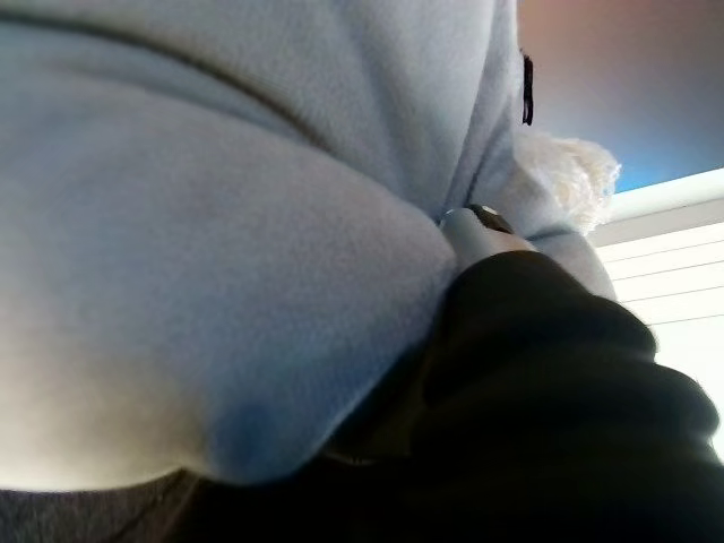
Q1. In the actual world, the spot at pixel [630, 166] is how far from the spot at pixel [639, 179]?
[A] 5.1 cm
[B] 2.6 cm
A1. B

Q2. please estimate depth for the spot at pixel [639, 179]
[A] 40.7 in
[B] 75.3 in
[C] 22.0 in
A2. C

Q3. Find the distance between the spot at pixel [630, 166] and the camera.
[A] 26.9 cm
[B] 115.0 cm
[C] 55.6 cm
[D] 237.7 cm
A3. C

